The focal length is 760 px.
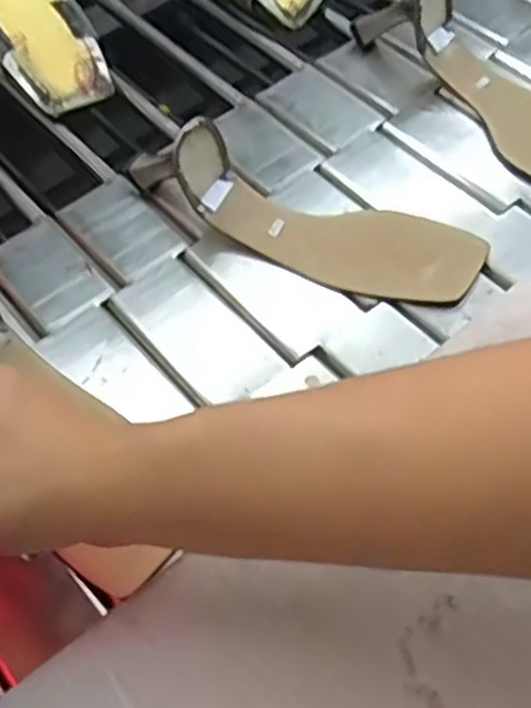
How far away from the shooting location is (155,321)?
0.51m

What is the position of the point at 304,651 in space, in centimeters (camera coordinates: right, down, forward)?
(1.7, 13.1, 32.2)

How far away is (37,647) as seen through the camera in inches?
18.08

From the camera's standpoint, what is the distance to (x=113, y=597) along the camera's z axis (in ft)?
1.30

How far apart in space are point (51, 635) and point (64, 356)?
17.7 cm

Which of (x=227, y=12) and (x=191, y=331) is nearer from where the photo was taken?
(x=191, y=331)

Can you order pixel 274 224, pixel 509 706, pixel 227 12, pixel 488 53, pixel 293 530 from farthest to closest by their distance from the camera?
pixel 227 12 → pixel 488 53 → pixel 274 224 → pixel 509 706 → pixel 293 530

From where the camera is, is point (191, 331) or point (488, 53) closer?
point (191, 331)

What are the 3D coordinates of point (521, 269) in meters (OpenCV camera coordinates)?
(0.171, -0.056, 0.511)

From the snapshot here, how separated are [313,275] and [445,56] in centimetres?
23.2

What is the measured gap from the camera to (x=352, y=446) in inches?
10.15

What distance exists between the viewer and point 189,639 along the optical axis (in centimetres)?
32.9

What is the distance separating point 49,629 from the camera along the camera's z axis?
0.47m

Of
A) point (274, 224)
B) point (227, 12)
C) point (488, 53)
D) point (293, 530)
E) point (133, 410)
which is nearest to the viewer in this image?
point (293, 530)

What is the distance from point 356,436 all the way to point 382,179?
0.35m

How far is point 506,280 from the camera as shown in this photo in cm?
50.9

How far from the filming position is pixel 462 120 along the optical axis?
59.9 centimetres

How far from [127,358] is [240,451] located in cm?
23.9

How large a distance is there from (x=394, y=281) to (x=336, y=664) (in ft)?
0.88

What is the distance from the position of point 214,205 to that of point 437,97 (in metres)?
0.21

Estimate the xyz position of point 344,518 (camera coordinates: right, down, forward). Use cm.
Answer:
(2.8, 5.9, 26.3)

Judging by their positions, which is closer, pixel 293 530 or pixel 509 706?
pixel 293 530

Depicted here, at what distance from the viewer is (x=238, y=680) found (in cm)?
31.8
